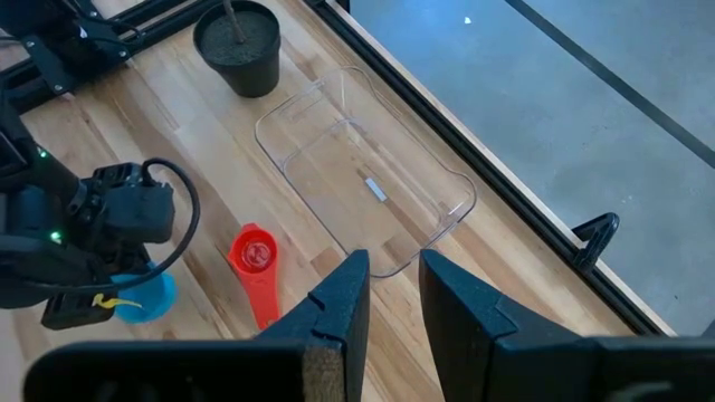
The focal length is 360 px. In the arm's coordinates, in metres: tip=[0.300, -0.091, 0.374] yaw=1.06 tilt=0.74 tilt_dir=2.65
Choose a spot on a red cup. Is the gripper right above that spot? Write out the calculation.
Red cup: pixel (254, 249)
Going straight down, the gripper lands at: (375, 328)
Error right in the image ≈ -0.163 m
Error up in the image ≈ 0.099 m
Image right, in the arm's axes = (cos(yaw), sin(yaw)) = (cos(1.06), sin(1.06)) = (0.489, 0.872)
Image up, in the arm's axes = (-sin(yaw), cos(yaw)) = (-0.872, 0.489)
Move = error right · image right + error up · image up = -0.163 · (0.489, 0.872) + 0.099 · (-0.872, 0.489) = (-0.166, -0.094) m
Target = tip + move = (0.300, -0.091) + (-0.166, -0.094) = (0.134, -0.185) m
Distance to move = √((-0.166)² + (-0.094)²) = 0.191 m
Lined up (within 0.02 m)? 0.191 ≥ 0.02, so no
